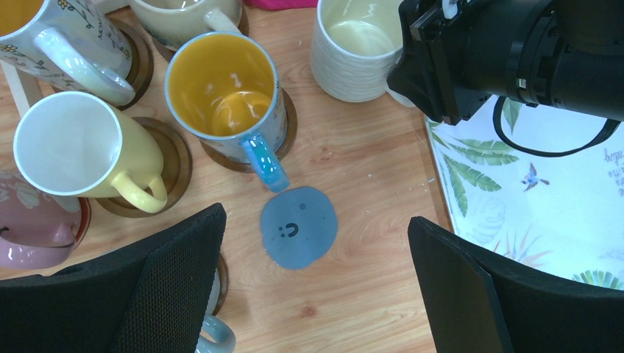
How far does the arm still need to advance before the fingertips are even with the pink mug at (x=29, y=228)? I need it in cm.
5.0 cm

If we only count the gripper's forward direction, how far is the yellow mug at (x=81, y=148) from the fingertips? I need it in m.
0.126 m

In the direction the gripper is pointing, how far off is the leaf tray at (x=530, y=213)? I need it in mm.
120 mm

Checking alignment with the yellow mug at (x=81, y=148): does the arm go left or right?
left

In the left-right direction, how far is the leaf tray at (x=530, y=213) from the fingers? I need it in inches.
right by 9.3 in

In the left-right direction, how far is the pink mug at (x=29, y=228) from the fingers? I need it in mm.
left by 239 mm

